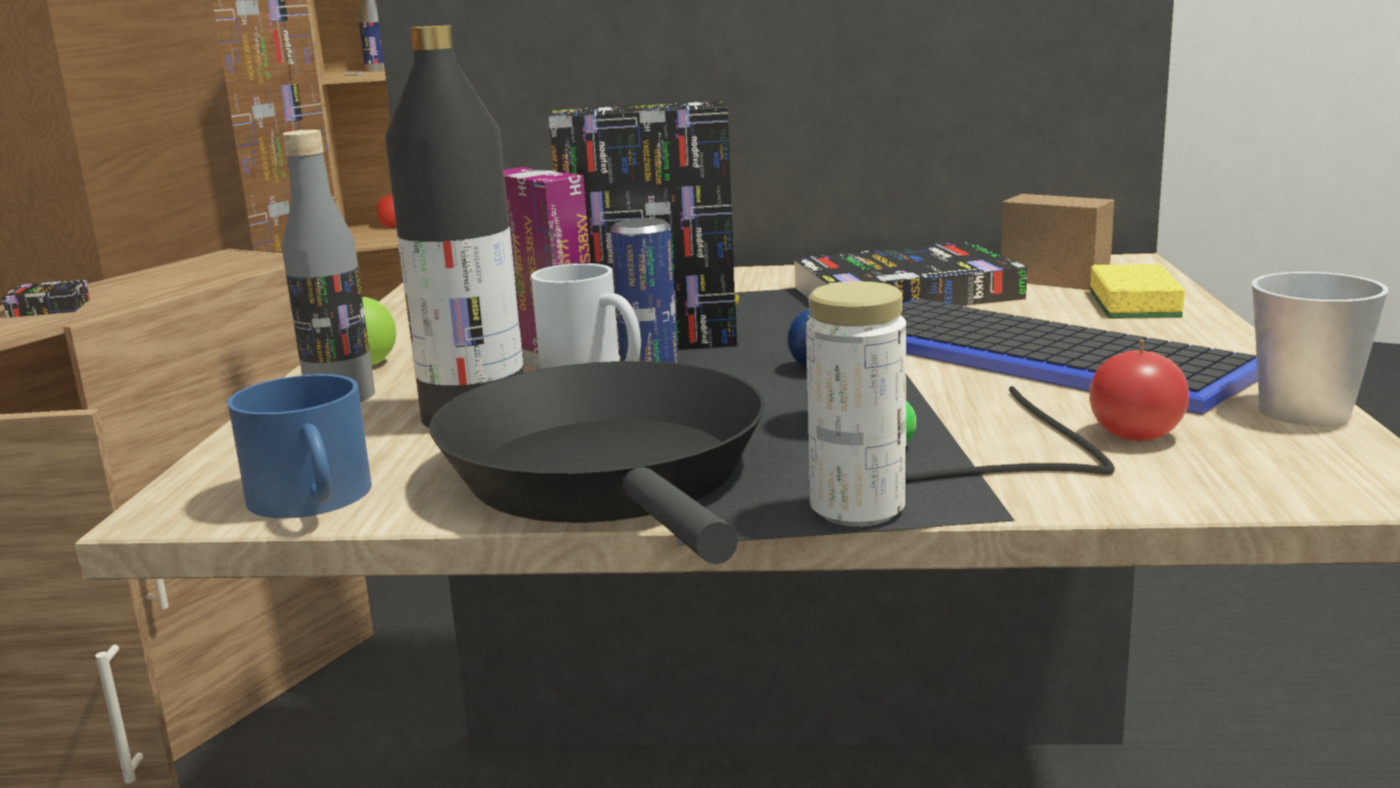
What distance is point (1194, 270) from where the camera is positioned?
3626 mm

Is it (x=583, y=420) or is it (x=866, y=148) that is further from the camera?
(x=866, y=148)

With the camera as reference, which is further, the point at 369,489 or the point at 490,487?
the point at 369,489

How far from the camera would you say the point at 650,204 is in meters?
1.138

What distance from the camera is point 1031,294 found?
4.332ft

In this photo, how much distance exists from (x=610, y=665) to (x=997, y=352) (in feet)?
2.904

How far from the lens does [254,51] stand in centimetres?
347.7

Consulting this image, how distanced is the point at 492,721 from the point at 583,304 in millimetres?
969

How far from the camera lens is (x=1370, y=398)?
3.012 meters

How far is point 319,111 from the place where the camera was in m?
3.705

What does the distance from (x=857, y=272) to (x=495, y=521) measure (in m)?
0.606

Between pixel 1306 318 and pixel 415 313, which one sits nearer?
pixel 1306 318

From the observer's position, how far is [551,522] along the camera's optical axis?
32.24 inches

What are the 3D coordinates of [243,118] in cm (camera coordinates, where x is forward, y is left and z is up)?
(347.2, 127.9, 77.2)

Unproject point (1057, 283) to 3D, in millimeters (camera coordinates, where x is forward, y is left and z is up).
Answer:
(1343, -387, 120)

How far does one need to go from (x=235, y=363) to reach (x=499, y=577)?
509 mm

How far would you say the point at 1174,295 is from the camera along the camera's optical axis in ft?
3.936

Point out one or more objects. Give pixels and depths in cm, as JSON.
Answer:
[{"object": "pan", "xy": [605, 436], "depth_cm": 95.6}, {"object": "jar", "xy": [856, 402], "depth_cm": 75.6}]
